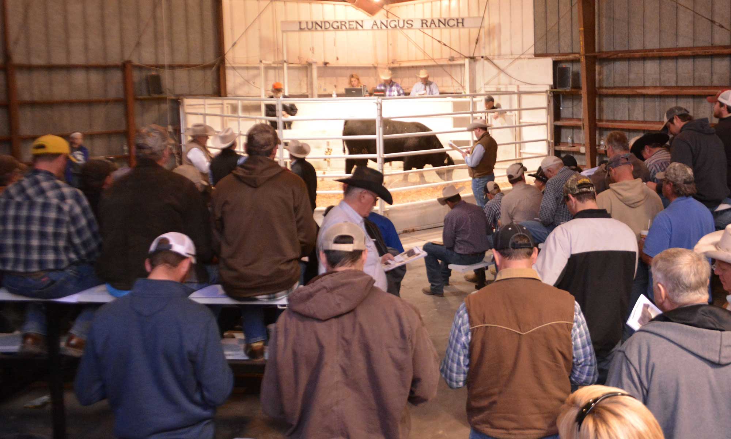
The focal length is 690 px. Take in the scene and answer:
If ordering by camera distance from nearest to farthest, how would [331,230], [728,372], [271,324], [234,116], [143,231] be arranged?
[728,372]
[331,230]
[143,231]
[271,324]
[234,116]

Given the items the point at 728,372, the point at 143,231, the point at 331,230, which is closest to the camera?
the point at 728,372

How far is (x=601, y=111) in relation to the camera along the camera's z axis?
12.2m

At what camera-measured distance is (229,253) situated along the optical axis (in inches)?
147

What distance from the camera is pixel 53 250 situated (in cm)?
381

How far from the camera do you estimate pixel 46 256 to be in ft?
12.5

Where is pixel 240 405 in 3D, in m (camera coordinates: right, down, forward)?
(-0.82, 1.22, 4.51)

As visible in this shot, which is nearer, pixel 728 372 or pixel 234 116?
pixel 728 372

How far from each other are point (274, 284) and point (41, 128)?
10.3 metres

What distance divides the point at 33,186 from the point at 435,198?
24.6ft

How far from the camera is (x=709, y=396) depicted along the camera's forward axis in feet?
7.19

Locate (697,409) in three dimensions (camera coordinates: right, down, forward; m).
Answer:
(1.06, 0.61, 2.20)

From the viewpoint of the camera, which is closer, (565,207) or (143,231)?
(143,231)

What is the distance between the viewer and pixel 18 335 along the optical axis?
4.14 meters

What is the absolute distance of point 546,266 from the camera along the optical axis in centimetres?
374

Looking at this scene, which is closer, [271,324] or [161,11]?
[271,324]

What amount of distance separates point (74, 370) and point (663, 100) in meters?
9.79

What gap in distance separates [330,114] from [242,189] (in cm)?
1057

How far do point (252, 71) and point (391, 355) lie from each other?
14.4 metres

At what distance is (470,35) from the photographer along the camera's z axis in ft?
50.8

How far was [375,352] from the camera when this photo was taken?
2.36 m

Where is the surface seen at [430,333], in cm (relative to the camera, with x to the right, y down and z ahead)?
(54, 96, 580)

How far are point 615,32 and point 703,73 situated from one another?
6.39 ft
